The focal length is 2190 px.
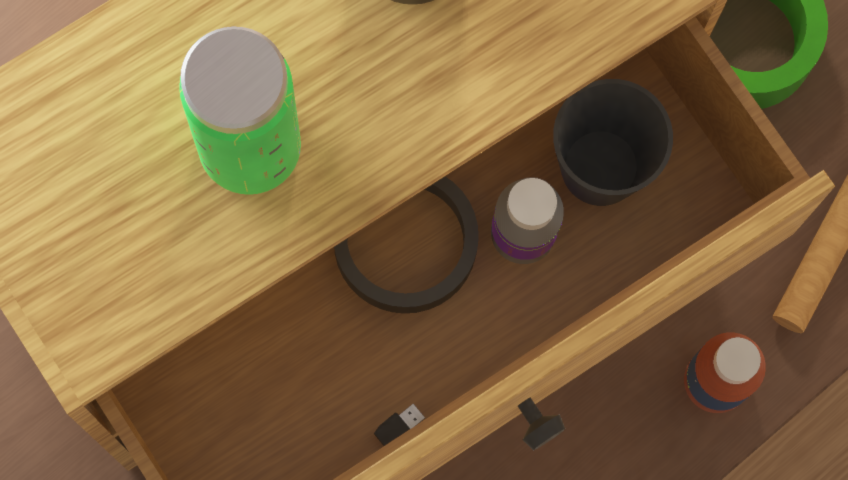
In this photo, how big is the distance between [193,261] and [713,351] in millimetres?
409

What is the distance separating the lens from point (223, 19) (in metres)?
1.309

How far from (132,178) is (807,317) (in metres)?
0.538

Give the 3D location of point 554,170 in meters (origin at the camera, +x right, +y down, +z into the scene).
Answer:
(0.086, -0.046, 1.446)

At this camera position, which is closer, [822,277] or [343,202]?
[343,202]

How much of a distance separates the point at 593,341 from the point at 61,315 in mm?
310

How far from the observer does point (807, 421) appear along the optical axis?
2252 mm

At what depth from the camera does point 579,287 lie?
4.690ft

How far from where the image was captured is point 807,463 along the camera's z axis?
2243 millimetres

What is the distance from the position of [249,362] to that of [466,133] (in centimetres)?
23.0

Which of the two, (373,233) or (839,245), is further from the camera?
(839,245)

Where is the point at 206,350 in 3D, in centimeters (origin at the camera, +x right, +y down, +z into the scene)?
(-14.1, 7.1, 141.6)

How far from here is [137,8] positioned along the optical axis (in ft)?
4.296

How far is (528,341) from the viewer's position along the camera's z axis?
1.421 meters

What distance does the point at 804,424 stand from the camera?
2.252m

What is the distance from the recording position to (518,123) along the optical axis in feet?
4.263

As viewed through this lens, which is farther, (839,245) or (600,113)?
(839,245)
